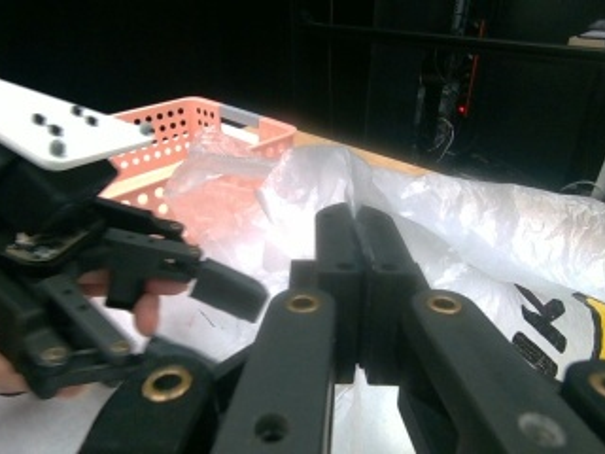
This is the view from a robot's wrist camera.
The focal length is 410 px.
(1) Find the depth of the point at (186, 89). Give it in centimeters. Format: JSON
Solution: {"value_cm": 130.5}
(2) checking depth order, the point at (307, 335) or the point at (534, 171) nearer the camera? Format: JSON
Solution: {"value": "point at (307, 335)"}
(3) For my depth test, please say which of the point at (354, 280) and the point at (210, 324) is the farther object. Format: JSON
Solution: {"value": "point at (210, 324)"}
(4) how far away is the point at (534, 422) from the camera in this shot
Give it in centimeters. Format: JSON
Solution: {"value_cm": 4.6}
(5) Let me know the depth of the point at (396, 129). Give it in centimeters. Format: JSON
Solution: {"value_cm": 167.2}
